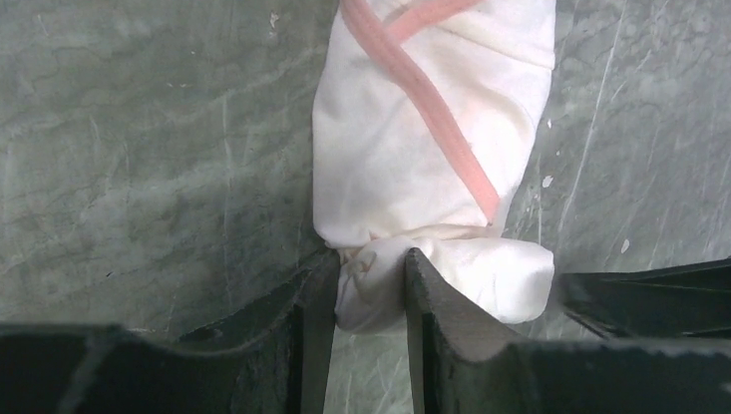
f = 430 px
(1) What's the distance from my viewpoint to the spot at 661,98? Round it.
Solution: Approximately 26 cm
(2) Give me the depth of the spot at 182,170. Round it.
Solution: Approximately 12 cm
(3) Estimate how far from the lens the spot at 451,115 is. Round it.
Solution: Approximately 15 cm
(4) What's the camera's distance to the spot at 602,71? Round it.
Solution: Approximately 22 cm
(5) What distance is the spot at 538,88 from the camera at? Round it.
Solution: Approximately 16 cm
